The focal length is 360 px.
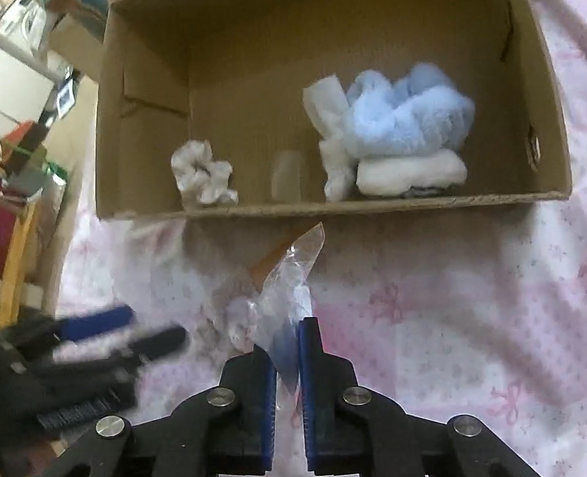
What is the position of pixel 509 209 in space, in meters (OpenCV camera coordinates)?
(0.125, -0.016, 0.177)

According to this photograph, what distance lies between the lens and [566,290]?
146 millimetres

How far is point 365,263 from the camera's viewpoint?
0.21 meters

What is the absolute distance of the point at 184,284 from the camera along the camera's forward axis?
10.69 inches

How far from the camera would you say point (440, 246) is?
0.633 feet

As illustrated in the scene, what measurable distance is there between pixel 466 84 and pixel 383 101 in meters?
0.08

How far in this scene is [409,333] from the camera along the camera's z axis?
0.19m

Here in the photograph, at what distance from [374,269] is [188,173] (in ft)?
0.53

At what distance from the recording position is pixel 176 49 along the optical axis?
290 mm

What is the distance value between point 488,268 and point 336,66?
0.591ft

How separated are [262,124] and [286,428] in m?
0.22

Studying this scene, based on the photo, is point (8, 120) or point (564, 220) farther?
point (8, 120)

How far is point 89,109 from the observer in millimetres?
1660

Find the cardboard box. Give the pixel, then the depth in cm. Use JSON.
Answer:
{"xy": [544, 82], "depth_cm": 11.4}

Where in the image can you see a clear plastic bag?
(290, 283)

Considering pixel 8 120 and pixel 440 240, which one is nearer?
pixel 440 240

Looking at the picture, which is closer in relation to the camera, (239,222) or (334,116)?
(334,116)

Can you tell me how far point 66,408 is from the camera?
11.6 centimetres

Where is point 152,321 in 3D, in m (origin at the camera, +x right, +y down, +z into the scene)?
(-0.117, 0.070, 0.275)

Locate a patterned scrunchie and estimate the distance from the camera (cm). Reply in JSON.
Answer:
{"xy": [201, 173], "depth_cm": 27.0}
